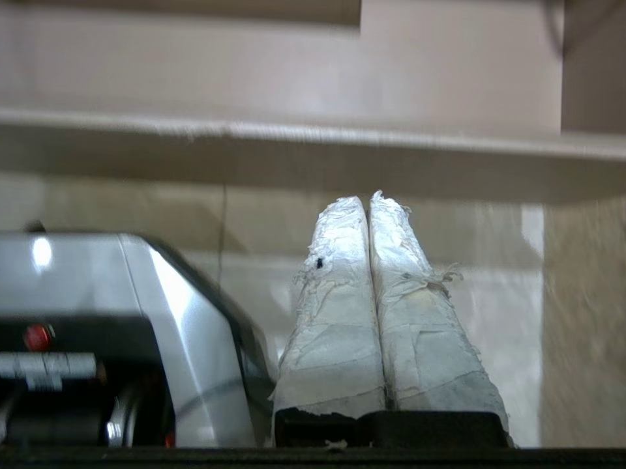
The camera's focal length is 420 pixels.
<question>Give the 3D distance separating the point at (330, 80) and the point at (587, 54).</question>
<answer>280 mm</answer>
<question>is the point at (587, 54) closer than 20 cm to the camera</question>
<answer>Nope</answer>
